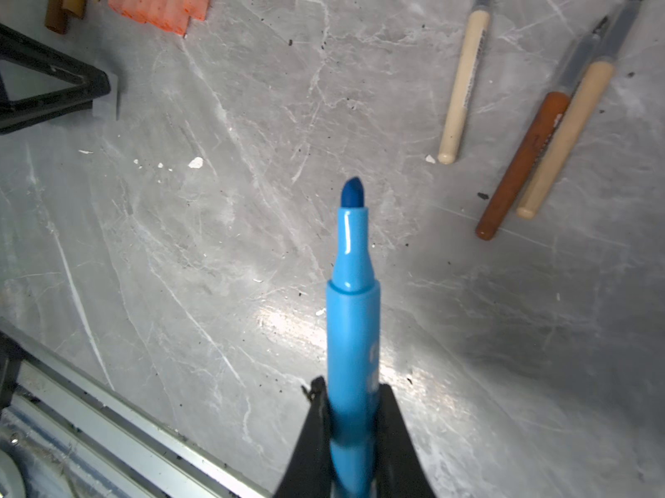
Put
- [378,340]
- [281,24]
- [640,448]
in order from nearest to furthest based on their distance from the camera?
[378,340] → [640,448] → [281,24]

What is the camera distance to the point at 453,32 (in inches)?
6.46

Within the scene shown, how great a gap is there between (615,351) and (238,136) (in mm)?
260

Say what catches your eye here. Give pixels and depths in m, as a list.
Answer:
- brown-barrelled pen (520,168): 0.145 m
- cream-barrelled pen (463,86): 0.157 m
- light blue felt-tip marker (352,310): 0.073 m

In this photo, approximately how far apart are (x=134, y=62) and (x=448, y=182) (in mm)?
276

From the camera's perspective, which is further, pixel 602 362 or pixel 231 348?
pixel 231 348

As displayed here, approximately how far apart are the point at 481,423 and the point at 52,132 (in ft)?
1.37

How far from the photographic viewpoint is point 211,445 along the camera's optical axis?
21.3cm

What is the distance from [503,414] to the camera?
0.504ft

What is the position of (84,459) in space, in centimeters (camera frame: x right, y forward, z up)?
(-20.7, 25.0, -16.5)

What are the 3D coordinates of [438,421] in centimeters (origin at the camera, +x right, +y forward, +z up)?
(6.3, 16.4, -9.5)

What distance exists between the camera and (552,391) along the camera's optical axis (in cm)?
14.6

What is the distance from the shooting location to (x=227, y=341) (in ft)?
0.69

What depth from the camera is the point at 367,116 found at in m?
0.18

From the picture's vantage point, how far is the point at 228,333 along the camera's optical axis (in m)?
0.21

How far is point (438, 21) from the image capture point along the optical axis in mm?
167

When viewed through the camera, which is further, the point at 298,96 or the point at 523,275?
the point at 298,96

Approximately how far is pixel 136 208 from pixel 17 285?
163mm
